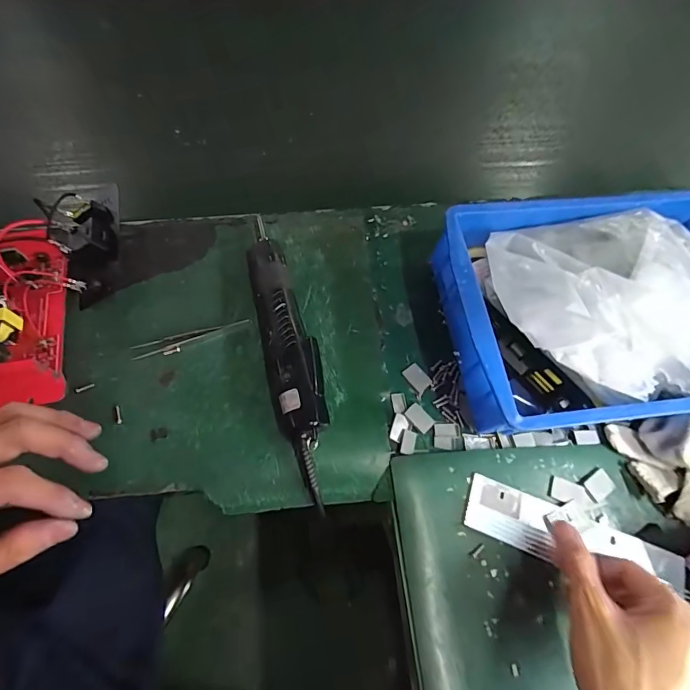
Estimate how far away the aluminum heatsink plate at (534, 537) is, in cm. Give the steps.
Opposite edges: (466, 503), (685, 569)
True span parallel to the image plane ≈ 18.1 cm
Span in pixels = sqrt((685 - 466)^2 + (569 - 503)^2) = 229 px
Focal length ≈ 420 px
Distance = focal length * true span / span in pixels = 420 * 18.1 / 229 = 33.2 cm
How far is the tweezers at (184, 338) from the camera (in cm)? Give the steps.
Opposite edges: (132, 353), (251, 322)
True span parallel to the image plane ≈ 12.1 cm
Span in pixels = sqrt((251 - 132)^2 + (353 - 322)^2) = 123 px
Distance = focal length * true span / span in pixels = 420 * 12.1 / 123 = 41.3 cm
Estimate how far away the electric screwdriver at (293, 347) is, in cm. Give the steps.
Opposite edges: (270, 238), (318, 512)
True span parallel to the image plane ≈ 26.0 cm
Span in pixels = sqrt((318 - 270)^2 + (512 - 238)^2) = 278 px
Distance = focal length * true span / span in pixels = 420 * 26.0 / 278 = 39.3 cm
